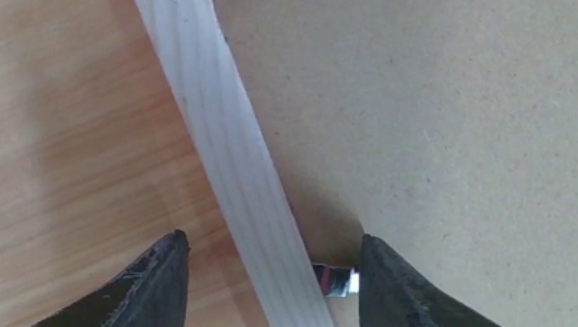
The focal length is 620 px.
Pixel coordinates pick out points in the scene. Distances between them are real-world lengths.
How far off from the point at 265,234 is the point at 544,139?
0.074 metres

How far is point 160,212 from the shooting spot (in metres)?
0.150

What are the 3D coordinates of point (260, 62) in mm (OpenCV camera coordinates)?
(-6, -22, 136)

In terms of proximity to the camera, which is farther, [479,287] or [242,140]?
[479,287]

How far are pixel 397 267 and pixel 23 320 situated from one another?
0.092 meters

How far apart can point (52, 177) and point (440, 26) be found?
0.313ft

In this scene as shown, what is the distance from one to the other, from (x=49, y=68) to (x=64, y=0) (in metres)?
0.015

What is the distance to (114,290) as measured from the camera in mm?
105

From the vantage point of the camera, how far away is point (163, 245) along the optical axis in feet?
0.437

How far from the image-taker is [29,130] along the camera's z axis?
0.453 ft

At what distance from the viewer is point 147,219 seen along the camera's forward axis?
14.9 centimetres

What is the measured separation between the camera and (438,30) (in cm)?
14.4

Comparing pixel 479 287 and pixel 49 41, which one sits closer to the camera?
pixel 49 41

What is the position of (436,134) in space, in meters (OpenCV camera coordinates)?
(0.035, -0.007, 0.149)

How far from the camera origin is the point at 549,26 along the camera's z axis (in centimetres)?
14.9

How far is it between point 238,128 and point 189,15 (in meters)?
0.026

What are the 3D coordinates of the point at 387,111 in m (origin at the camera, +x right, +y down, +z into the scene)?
(0.023, -0.012, 0.146)

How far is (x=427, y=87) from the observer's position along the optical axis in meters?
0.146

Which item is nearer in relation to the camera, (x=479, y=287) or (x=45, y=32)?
(x=45, y=32)

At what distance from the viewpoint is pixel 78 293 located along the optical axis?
15.0 cm

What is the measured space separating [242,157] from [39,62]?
4.9 cm
